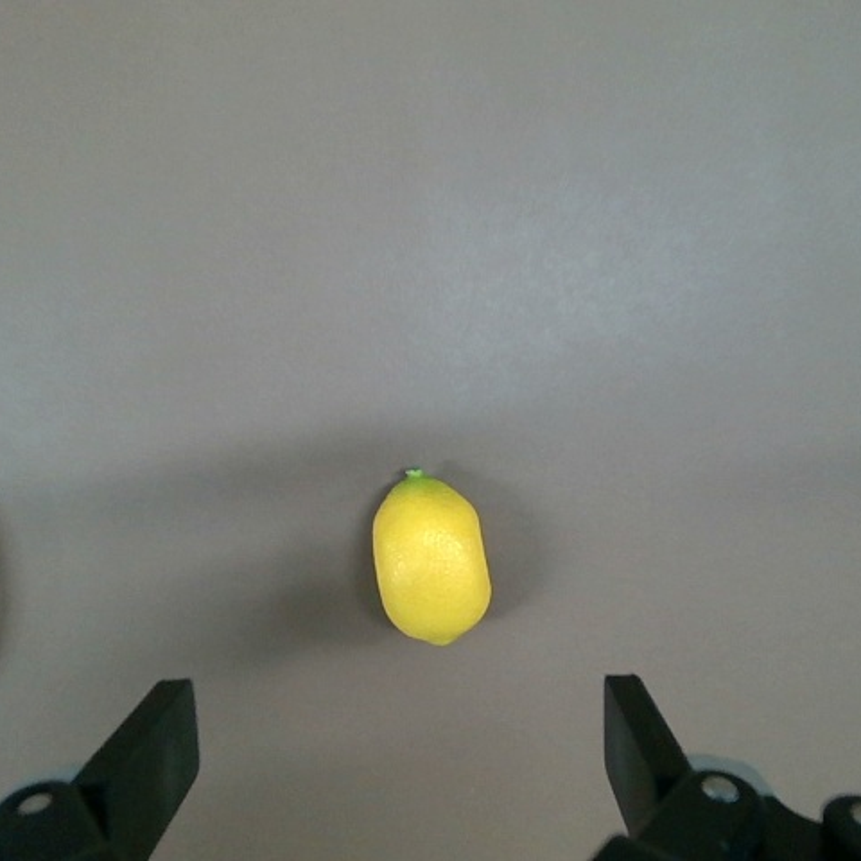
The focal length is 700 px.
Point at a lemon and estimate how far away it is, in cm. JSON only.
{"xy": [433, 556], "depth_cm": 34.0}
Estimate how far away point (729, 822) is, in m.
0.10
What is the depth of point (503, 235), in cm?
37.9
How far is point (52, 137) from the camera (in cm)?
37.5
